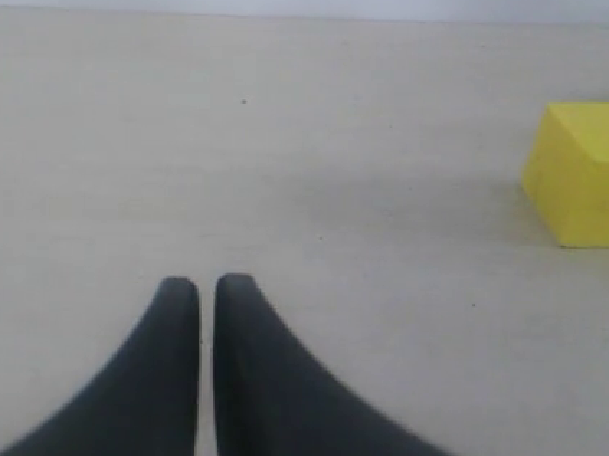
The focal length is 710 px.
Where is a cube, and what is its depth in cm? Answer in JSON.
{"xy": [599, 164], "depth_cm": 36.7}
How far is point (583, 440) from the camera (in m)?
0.297
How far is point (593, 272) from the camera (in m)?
0.386
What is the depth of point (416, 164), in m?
0.469
